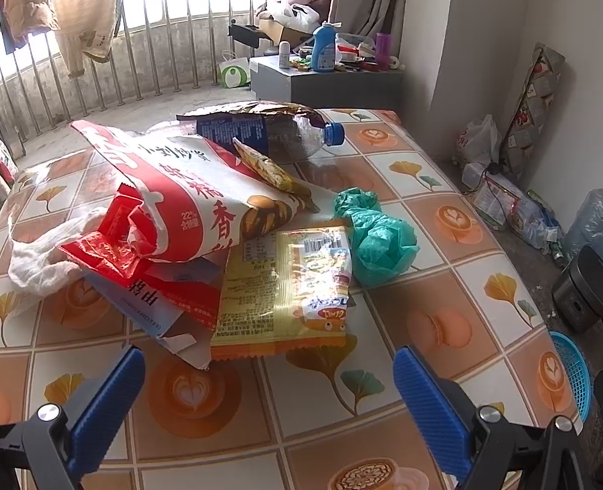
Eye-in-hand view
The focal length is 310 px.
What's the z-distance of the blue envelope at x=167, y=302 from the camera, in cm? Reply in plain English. The image puts the blue envelope at x=167, y=302 at a depth of 19.1 cm.
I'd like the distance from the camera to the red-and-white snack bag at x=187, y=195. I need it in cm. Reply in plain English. From where the picture was taken, the red-and-white snack bag at x=187, y=195 is about 15.6 cm away.
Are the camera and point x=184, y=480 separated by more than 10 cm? yes
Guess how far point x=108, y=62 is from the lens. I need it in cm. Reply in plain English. Point x=108, y=62 appears at a camera distance of 156.0 cm.
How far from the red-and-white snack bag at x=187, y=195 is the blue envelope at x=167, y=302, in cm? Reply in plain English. Measured in 3D, the distance from the blue envelope at x=167, y=302 to the red-and-white snack bag at x=187, y=195 is 8.1 cm.
